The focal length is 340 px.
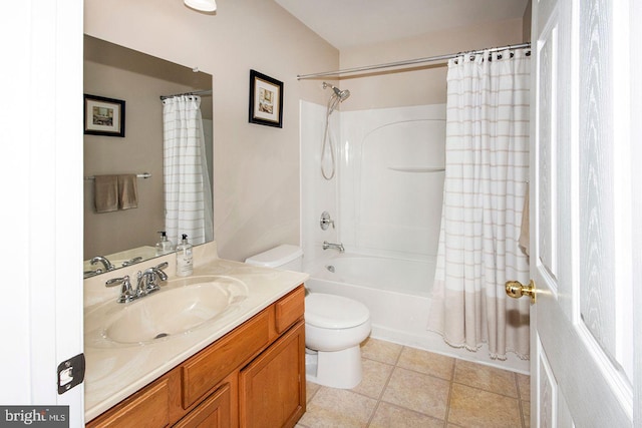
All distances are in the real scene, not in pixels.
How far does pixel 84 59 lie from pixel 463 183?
211 centimetres

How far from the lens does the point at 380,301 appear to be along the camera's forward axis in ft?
8.52

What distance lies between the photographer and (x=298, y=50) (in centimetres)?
273

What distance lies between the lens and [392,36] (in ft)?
10.2

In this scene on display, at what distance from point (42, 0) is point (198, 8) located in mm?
1371

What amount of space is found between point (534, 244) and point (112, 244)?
1582 millimetres

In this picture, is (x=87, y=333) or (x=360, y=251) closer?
(x=87, y=333)

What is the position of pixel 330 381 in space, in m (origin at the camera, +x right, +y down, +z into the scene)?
(0.06, 1.03, 2.12)

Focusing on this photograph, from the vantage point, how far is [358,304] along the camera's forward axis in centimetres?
221

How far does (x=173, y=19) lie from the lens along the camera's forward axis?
5.49 feet

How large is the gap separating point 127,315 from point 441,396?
1745 millimetres

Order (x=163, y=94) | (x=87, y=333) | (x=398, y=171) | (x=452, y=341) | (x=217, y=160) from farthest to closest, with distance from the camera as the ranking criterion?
1. (x=398, y=171)
2. (x=452, y=341)
3. (x=217, y=160)
4. (x=163, y=94)
5. (x=87, y=333)

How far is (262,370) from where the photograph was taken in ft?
4.60

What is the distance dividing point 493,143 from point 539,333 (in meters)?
1.55

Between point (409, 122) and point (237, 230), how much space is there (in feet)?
6.44

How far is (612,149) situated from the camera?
49 cm

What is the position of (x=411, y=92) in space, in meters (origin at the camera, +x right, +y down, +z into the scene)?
(0.83, -1.12, 3.16)

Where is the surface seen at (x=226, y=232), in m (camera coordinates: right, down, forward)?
(-0.57, 0.11, 2.07)

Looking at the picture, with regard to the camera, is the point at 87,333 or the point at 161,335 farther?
the point at 161,335

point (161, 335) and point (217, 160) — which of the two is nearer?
point (161, 335)

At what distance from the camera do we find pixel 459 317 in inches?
92.0

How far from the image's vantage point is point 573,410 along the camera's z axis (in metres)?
0.66

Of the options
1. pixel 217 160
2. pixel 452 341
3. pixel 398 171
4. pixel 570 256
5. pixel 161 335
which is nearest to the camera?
pixel 570 256
